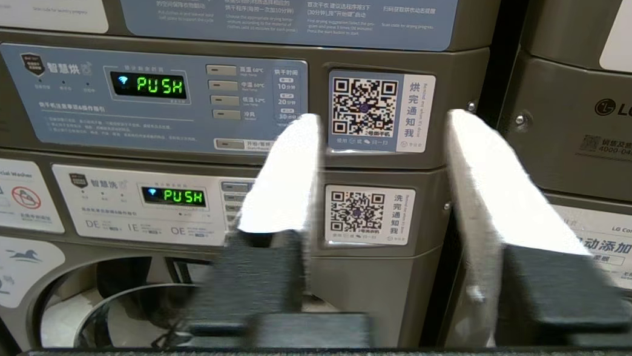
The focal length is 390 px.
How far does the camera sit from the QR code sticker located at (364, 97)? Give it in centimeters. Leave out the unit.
37.5
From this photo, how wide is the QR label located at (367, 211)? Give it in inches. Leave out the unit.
3.9
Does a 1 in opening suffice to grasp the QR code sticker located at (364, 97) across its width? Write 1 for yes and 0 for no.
0
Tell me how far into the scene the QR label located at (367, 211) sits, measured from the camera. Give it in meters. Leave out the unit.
0.450
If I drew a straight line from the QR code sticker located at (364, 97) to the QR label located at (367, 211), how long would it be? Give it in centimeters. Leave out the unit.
14.3
